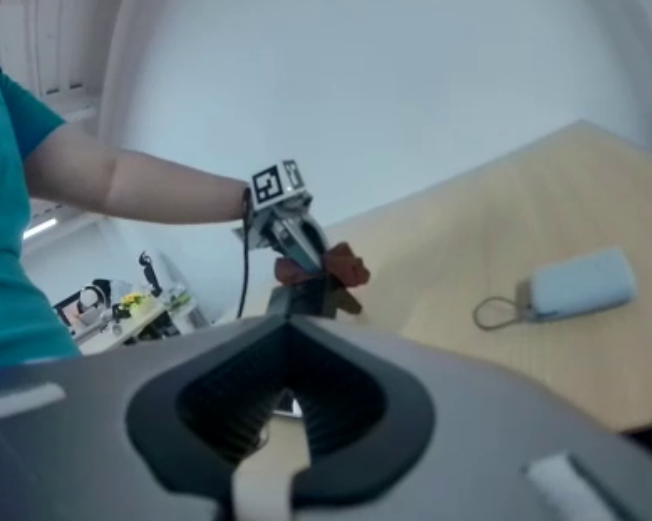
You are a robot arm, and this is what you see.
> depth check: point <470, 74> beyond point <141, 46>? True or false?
false
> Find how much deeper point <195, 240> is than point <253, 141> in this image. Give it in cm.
81.4cm
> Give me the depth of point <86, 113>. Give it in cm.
142.8cm
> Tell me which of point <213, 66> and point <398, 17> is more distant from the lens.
point <213, 66>
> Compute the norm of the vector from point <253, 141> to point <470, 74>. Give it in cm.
86.5cm
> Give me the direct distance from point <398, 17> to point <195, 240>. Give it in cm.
188.5cm
